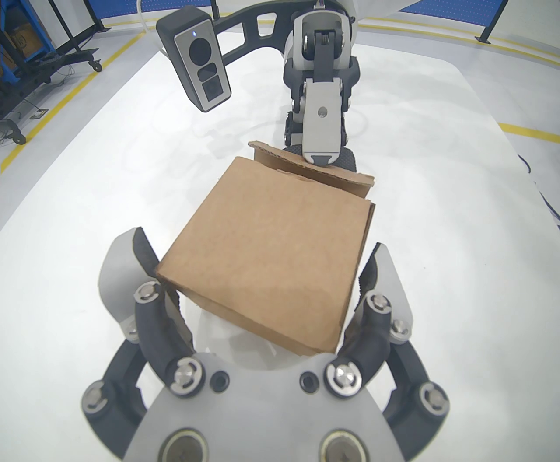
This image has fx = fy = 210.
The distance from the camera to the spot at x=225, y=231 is 101 millimetres.
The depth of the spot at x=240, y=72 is 339 millimetres.
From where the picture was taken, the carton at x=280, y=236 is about 102 millimetres away.
